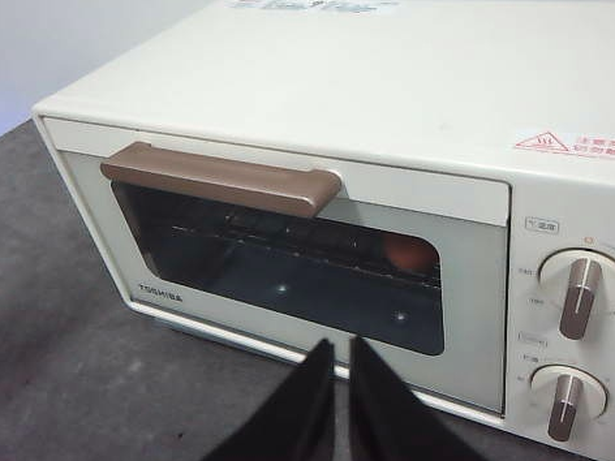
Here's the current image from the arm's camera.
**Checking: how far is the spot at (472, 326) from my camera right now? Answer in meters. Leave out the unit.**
0.304

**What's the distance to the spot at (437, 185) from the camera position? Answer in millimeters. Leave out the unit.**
257

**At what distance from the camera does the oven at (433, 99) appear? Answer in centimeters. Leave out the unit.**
29.5

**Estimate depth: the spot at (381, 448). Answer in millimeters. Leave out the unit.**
81

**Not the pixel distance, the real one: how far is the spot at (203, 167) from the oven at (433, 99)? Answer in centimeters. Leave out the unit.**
12.2

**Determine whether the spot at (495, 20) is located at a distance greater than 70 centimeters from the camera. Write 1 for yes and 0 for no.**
0

